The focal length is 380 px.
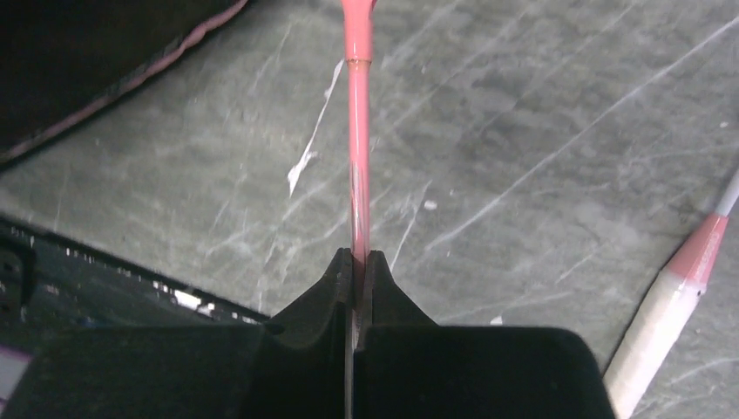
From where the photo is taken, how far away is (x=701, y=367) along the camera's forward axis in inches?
11.24

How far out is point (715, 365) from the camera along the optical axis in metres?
0.28

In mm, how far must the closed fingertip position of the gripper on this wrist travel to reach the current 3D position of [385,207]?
99

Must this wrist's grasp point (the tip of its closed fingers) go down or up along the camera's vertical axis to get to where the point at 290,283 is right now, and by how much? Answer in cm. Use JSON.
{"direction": "down", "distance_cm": 3.6}

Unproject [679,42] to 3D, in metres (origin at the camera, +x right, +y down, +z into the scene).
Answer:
(0.160, -0.087, 0.198)

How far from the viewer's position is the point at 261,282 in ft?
0.90

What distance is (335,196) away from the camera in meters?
0.24

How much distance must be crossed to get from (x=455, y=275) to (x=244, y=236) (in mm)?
148

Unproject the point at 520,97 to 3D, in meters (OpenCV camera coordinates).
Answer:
(0.082, -0.062, 0.213)

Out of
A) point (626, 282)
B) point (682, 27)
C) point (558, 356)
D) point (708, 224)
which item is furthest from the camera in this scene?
point (626, 282)

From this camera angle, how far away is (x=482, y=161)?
0.23 meters

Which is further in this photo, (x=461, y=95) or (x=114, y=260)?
(x=114, y=260)

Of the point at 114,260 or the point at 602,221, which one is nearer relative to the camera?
the point at 602,221

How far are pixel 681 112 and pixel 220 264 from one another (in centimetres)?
30.7

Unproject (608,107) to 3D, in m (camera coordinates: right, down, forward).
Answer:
(0.132, -0.057, 0.213)

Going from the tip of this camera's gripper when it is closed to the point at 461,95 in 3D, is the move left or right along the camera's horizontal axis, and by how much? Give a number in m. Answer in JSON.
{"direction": "right", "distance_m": 0.054}

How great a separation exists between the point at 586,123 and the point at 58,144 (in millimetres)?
326

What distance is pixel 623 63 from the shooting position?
203mm

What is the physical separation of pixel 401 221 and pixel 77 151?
214 mm

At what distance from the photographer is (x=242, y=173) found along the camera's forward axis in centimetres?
24.1

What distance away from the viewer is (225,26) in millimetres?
206

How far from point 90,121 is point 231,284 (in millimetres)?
138

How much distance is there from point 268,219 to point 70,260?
158mm

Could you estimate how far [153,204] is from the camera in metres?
0.25

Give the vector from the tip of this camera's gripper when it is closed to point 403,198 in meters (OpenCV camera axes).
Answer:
(0.023, -0.025, 0.093)

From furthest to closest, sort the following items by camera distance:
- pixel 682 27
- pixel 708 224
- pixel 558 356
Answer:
pixel 708 224
pixel 682 27
pixel 558 356

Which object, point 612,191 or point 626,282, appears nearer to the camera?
point 612,191
